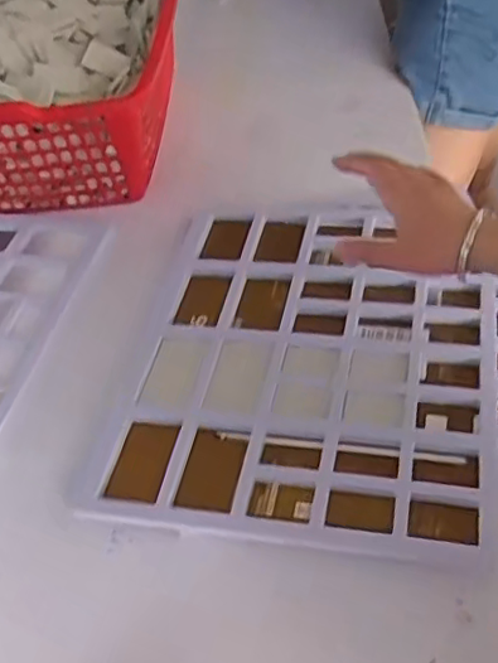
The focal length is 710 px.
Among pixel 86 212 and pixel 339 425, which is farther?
pixel 86 212

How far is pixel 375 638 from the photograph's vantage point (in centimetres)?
52.0

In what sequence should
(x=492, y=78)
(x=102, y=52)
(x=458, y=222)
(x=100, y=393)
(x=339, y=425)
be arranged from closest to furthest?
1. (x=458, y=222)
2. (x=339, y=425)
3. (x=100, y=393)
4. (x=102, y=52)
5. (x=492, y=78)

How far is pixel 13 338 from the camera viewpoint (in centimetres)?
78.0

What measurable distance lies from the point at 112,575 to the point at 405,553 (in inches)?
9.17

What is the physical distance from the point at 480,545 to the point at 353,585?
0.343 feet

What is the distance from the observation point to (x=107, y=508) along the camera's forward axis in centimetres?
60.4

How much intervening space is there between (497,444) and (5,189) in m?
0.653

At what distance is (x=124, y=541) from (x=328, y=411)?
0.202m

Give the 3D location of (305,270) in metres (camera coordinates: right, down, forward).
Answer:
(0.061, -0.065, 0.766)

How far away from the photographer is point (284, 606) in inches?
21.34

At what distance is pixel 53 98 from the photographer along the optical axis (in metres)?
0.834

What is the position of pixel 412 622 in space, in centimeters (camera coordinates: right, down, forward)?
(12.1, 21.5, 52.0)

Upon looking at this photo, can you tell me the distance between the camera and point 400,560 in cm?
53.7

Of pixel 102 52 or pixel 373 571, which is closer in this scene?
pixel 373 571

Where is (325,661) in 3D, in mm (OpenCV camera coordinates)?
(57, 243, 519)

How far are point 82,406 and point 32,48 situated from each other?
46.9 centimetres

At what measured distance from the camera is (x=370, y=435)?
61.3 cm

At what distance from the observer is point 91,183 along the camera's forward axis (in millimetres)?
895

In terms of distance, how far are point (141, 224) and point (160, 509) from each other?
1.592 feet

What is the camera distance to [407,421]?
633 millimetres

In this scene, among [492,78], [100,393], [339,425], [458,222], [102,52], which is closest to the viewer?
[458,222]
